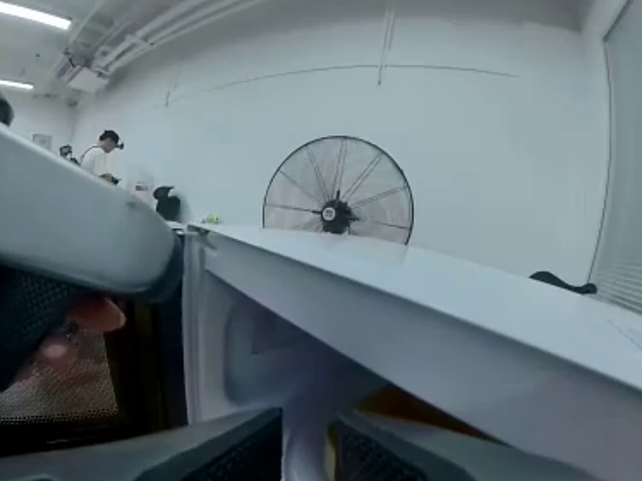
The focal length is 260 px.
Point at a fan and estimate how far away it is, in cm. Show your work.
Position in the image: (339, 186)
Opposite edges: (274, 177), (410, 194)
Size in the image = sqrt((410 - 274)^2 + (194 - 177)^2) = 137 px
Physical size ≈ 71.3 cm
Distance = focal length * physical size / size in the image = 260 * 71.3 / 137 = 135.3 cm
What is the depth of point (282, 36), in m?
1.71
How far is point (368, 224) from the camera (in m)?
1.31
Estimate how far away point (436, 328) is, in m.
0.07
